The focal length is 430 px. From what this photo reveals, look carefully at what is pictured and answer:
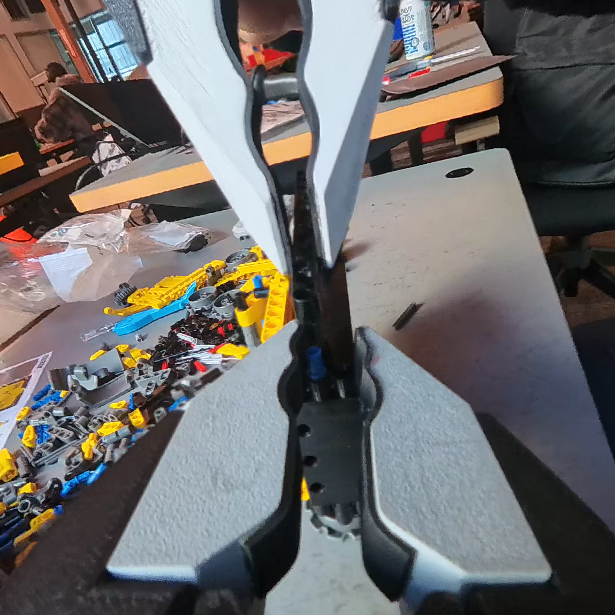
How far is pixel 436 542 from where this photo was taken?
2.44 inches

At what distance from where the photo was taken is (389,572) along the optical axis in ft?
0.217

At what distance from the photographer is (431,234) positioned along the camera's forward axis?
0.443 metres

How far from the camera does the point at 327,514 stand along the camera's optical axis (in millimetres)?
164

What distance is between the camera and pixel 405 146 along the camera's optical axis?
9.266 ft

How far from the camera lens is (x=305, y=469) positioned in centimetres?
14.4

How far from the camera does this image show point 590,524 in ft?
0.208

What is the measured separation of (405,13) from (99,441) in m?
1.067

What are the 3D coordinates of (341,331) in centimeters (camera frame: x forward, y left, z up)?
(13.4, -1.1, -0.9)

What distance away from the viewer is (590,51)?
2.842 ft

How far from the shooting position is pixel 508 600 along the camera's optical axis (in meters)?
0.053

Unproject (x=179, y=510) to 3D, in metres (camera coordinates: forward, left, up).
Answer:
(0.070, 0.022, -0.035)

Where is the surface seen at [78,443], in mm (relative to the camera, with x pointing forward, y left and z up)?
(307, 162, -100)
